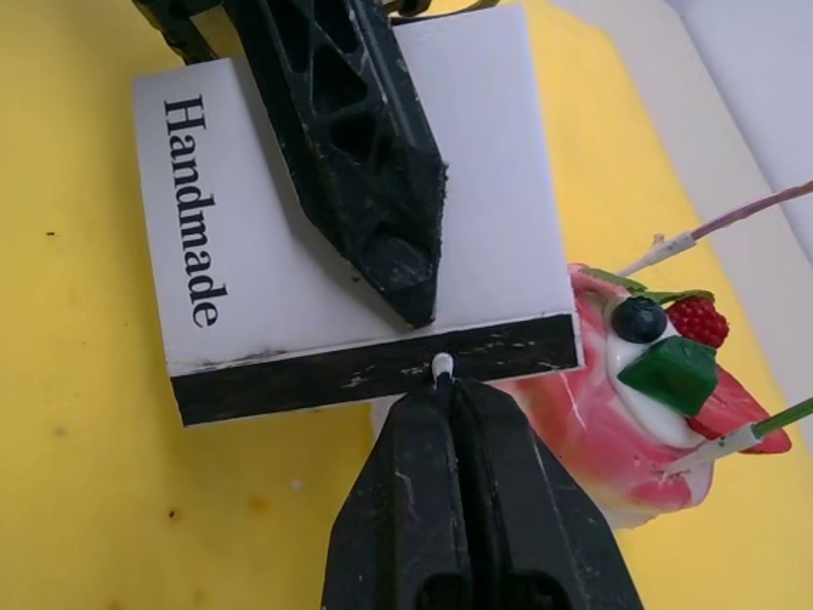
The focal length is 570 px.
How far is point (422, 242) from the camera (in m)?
0.104
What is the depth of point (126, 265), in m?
0.167
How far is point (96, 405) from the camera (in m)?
0.148
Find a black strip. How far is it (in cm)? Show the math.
Position in the image: (531, 347)
Edge pixels: (178, 401), (572, 340)
Size in pixels = sqrt((572 - 178)^2 + (401 - 340)^2) = 399 px
Actual size ≈ 7.9 cm
Depth = focal length * actual size / size in pixels = 570 * 7.9 / 399 = 11.3 cm
